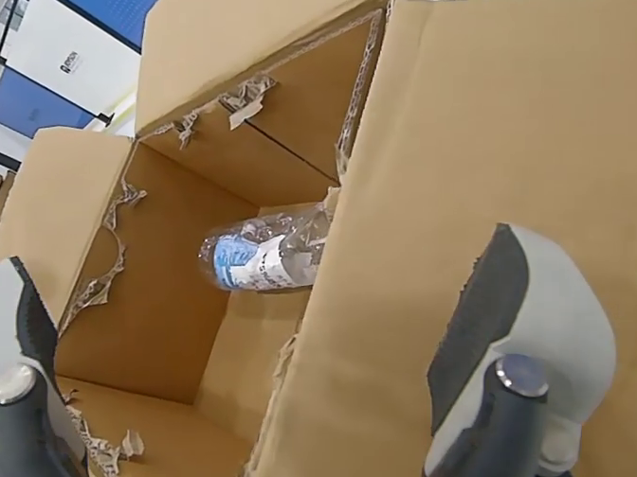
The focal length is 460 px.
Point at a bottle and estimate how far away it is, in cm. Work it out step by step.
Location: (259, 253)
Edge pixels: (261, 217), (277, 290)
Size in the image = sqrt((277 - 261)**2 + (290 - 217)**2) = 75 px
Actual size ~ 6.6 cm
Depth = focal length * actual size / size in the image = 460 * 6.6 / 75 = 40.5 cm
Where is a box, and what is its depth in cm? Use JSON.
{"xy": [612, 125], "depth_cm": 15.9}
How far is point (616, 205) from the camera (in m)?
0.153
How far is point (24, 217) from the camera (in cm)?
46.7
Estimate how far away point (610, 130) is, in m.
0.159
